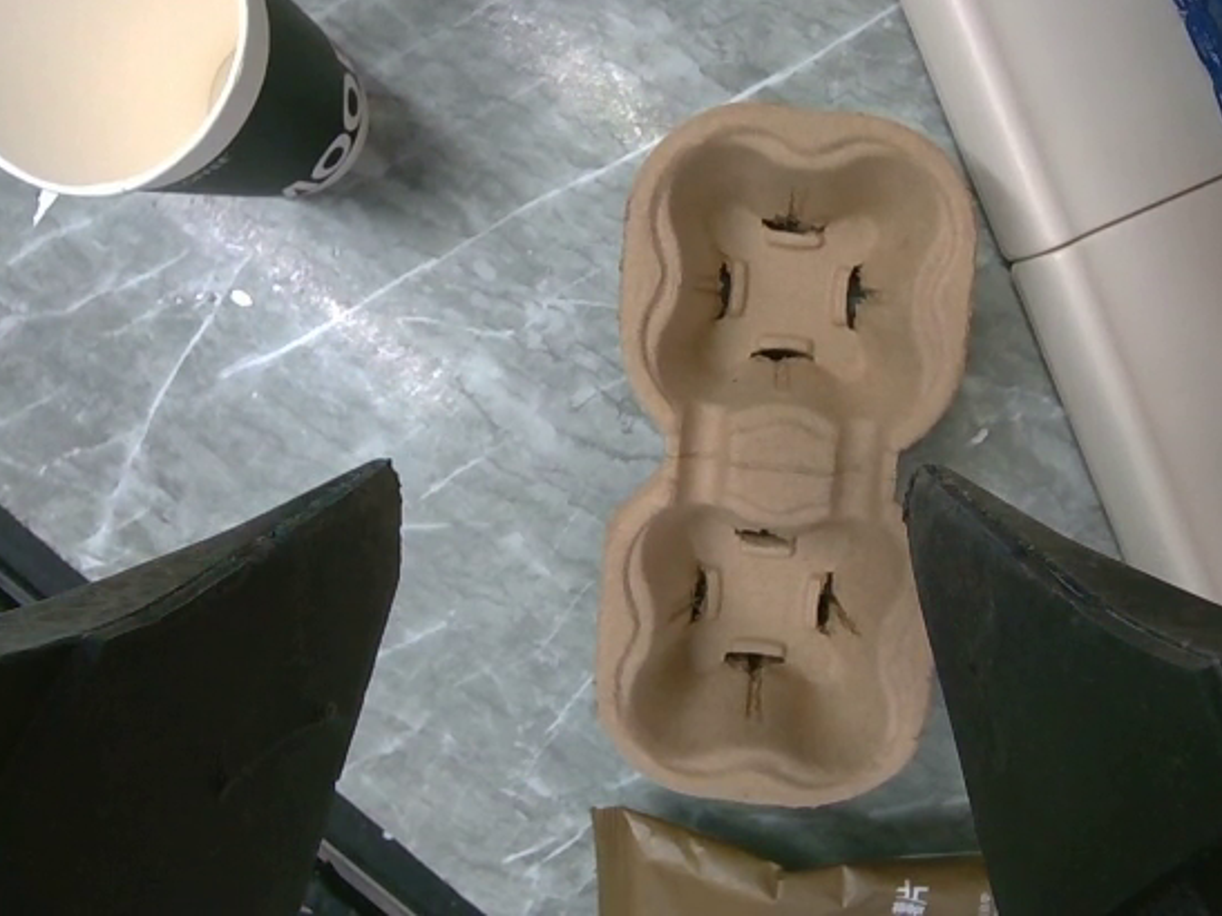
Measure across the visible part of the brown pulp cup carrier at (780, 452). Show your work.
Physical span ≈ 21.2 cm
Edge pixels: (749, 799), (811, 112)
Apparent span = √((811 − 749)² + (799 − 112)²) = 690 px
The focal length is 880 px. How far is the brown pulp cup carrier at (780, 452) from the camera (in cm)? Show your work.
Distance = focal length × physical span / apparent span = 880 × 21.2 / 690 = 27.0 cm
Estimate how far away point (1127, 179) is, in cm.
29.4
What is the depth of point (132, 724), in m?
0.077
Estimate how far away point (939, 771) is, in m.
0.340
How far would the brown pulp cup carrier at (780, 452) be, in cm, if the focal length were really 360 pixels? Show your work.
Distance = focal length × physical span / apparent span = 360 × 21.2 / 690 = 11.1 cm
